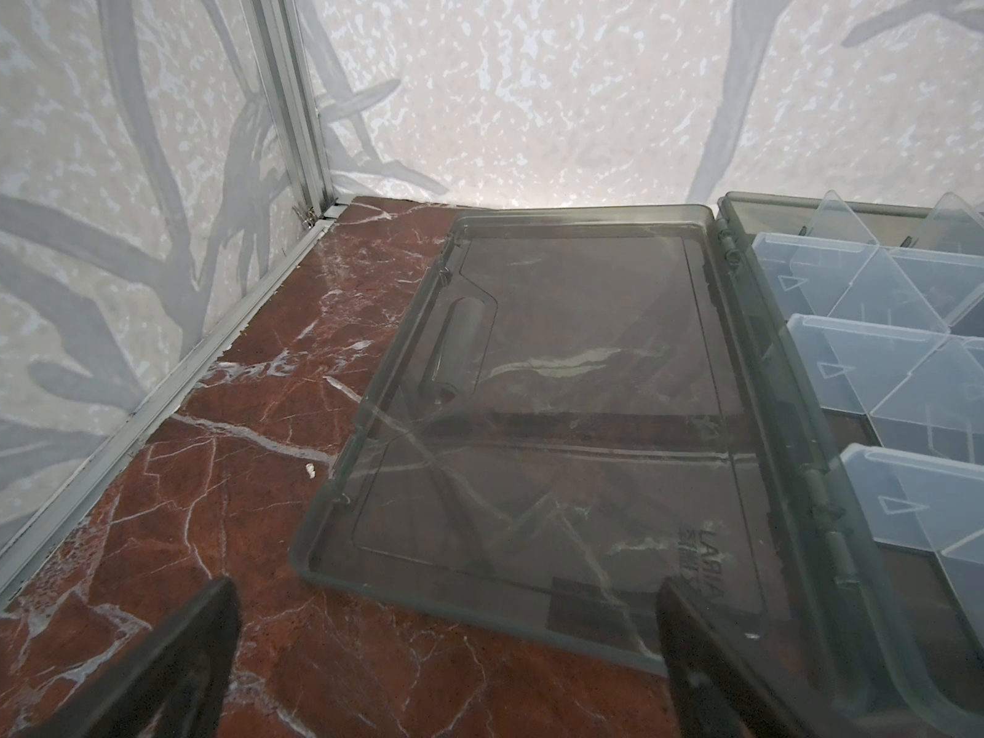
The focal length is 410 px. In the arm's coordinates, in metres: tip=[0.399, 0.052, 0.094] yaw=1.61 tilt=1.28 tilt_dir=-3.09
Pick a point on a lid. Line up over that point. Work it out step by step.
Lid: at (550, 472)
Spot straight below the gripper: (456, 695)
Gap right in the picture ≈ 0.049 m
Gap up in the picture ≈ 0.085 m
Picture right, in the arm's axes = (cos(yaw), sin(yaw)) = (cos(1.61), sin(1.61)) = (-0.039, 0.999)
Picture up, in the arm's axes = (-sin(yaw), cos(yaw)) = (-0.999, -0.039)
Move = gap right × picture right + gap up × picture up = 0.049 × (-0.039, 0.999) + 0.085 × (-0.999, -0.039) = (-0.087, 0.046) m
Target = tip + move = (0.399, 0.052) + (-0.087, 0.046) = (0.312, 0.098) m
Length of the move = √((-0.087)² + 0.046²) = 0.098 m
Lined up already (within 0.02 m)? 0.098 ≥ 0.02, so no
